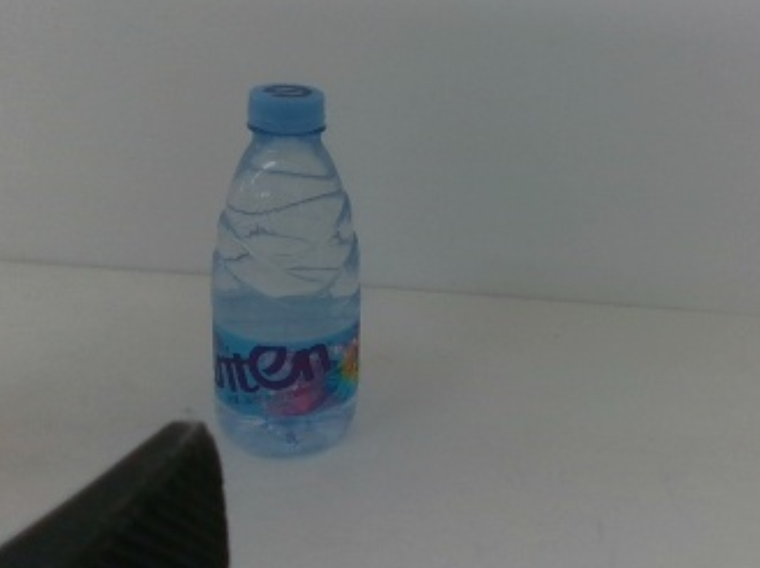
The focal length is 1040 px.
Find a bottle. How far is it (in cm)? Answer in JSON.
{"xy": [287, 289], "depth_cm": 44.7}
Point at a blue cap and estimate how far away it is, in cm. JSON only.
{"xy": [287, 105], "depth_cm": 43.3}
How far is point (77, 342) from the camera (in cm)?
55.6
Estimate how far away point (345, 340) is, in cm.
46.7
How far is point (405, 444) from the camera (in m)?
0.488
